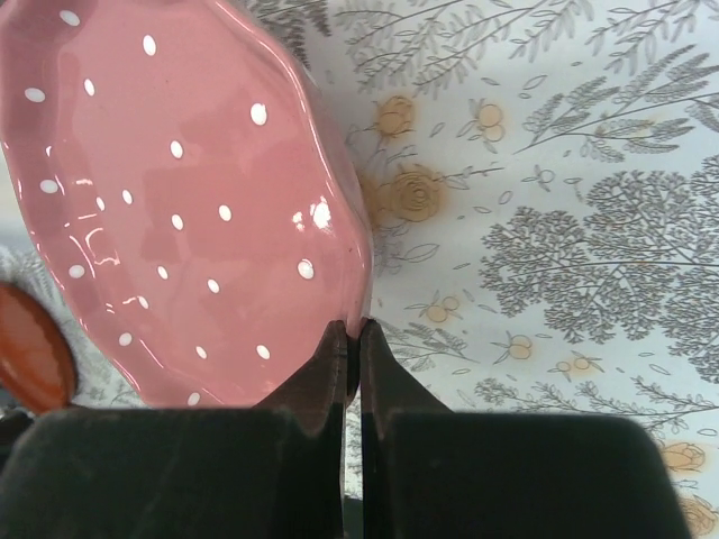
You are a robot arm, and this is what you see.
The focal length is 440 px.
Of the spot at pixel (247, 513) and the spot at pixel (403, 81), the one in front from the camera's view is the spot at pixel (247, 513).
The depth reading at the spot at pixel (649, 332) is 8in.
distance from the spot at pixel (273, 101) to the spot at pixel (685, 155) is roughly 6in
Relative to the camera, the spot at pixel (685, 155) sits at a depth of 7in.
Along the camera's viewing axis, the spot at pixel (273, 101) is 5in out.
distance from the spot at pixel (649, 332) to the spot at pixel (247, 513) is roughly 9in
